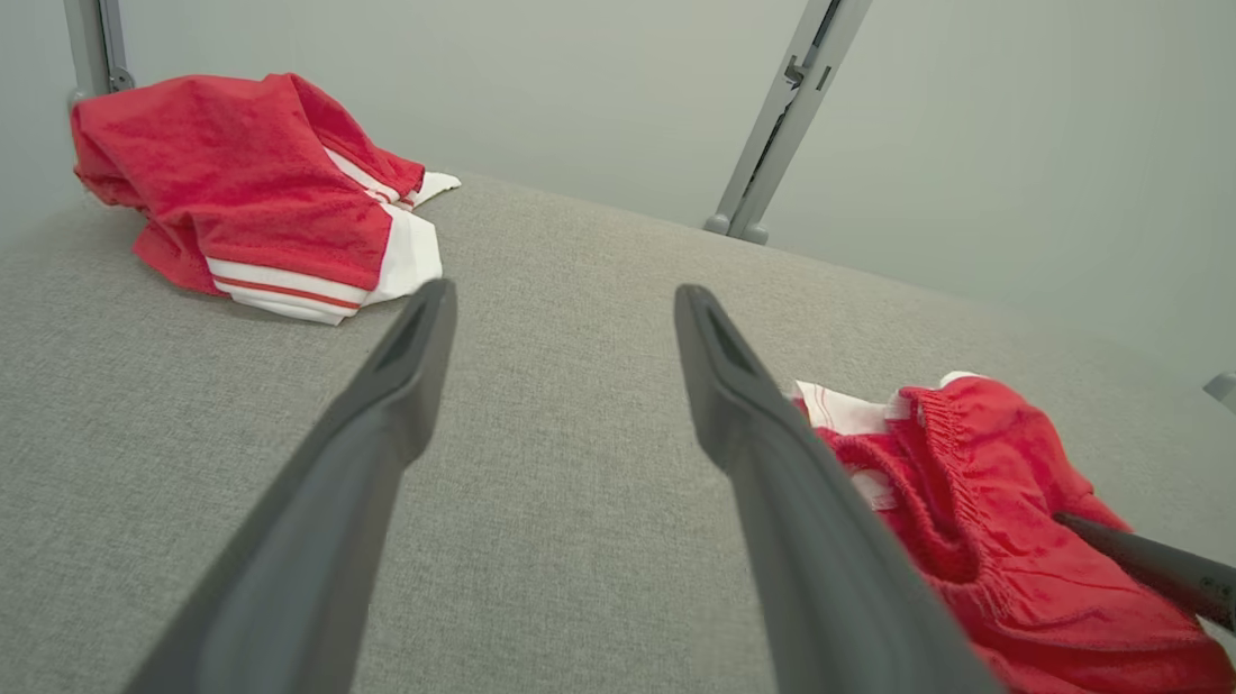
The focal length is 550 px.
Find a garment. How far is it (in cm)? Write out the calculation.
Location: (275, 201)
Endpoints: (229, 294), (288, 74)
Span in the image = sqrt((288 - 229)**2 + (294 - 74)**2) = 228 px
Physical span ~ 12.1 cm
Depth = focal length * physical span / span in the image = 550 * 12.1 / 228 = 29.2 cm
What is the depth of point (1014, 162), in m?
0.81
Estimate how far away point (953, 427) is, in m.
0.28
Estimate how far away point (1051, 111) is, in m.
0.77
